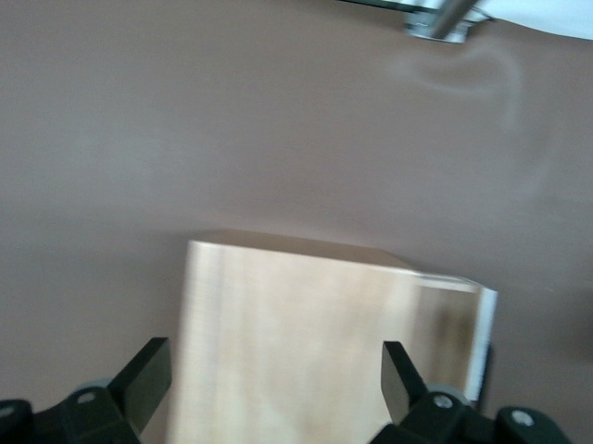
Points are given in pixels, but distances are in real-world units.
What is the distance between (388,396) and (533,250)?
0.614 m

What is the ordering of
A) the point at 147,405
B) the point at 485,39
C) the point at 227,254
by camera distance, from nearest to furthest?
the point at 147,405 → the point at 227,254 → the point at 485,39

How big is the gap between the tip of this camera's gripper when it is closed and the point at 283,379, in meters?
0.278

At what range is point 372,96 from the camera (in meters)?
0.608

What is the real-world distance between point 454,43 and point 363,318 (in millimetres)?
497

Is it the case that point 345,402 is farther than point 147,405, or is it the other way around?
point 345,402

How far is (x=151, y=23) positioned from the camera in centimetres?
60.2

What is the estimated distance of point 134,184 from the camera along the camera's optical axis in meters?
0.616

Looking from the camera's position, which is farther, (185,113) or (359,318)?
(185,113)

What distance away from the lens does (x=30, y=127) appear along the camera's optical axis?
2.006ft

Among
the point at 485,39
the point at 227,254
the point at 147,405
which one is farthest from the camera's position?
the point at 485,39

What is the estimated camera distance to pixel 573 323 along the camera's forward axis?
2.062 ft

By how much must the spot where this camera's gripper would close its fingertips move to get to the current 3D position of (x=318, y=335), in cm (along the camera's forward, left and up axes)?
(24.9, -3.2, -6.4)

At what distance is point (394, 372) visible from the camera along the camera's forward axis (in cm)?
13.1

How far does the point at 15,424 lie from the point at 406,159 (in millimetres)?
604

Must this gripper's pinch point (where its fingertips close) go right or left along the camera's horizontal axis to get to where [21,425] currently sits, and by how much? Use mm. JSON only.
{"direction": "left", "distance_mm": 64}

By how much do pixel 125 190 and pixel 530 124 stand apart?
70.6 cm

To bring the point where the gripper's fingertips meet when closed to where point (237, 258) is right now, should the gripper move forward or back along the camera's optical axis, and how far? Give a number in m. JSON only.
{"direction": "forward", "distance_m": 0.244}

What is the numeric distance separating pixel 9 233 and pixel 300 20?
24.50 inches

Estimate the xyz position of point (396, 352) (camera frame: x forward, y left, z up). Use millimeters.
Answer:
(135, -36, -48)

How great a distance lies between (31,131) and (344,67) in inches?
21.51

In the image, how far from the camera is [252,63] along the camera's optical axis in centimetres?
60.6

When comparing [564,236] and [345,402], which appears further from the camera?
[564,236]

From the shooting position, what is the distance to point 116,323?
0.628 m

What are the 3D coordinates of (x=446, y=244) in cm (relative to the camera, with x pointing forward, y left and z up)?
(62.2, -25.5, -3.3)

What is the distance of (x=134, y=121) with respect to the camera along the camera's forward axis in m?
0.611

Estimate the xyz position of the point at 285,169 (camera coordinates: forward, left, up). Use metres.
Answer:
(0.615, 0.023, 0.096)
